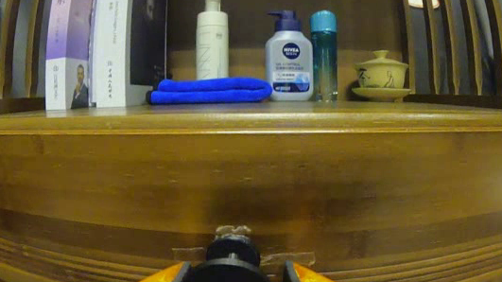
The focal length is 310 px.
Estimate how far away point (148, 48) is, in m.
0.363
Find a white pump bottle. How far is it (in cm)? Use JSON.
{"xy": [212, 32], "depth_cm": 38.3}
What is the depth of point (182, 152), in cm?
14.7
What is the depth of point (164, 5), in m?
0.413
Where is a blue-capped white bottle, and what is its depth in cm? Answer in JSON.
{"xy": [289, 61], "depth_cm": 38.4}
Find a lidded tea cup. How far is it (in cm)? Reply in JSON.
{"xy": [382, 73], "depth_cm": 39.6}
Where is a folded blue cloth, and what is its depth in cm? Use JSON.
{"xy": [210, 90], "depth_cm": 33.9}
